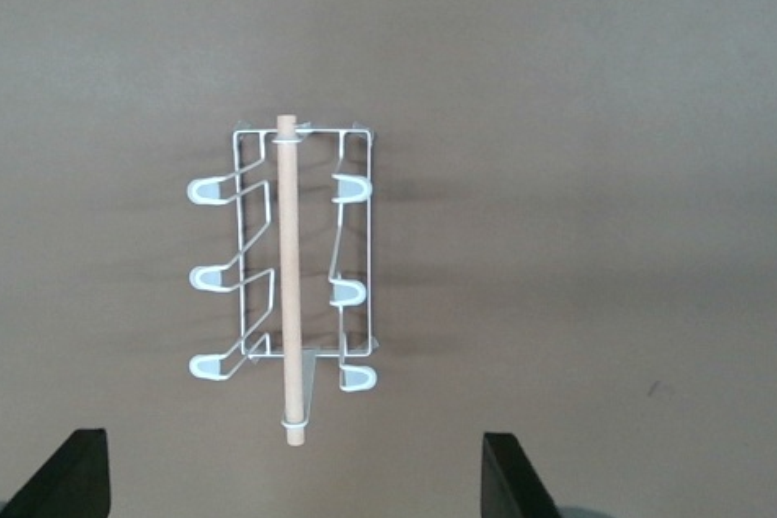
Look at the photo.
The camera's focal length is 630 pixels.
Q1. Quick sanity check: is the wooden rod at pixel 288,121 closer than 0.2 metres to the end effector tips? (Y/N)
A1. N

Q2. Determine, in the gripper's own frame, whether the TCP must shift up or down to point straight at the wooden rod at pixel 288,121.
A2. up

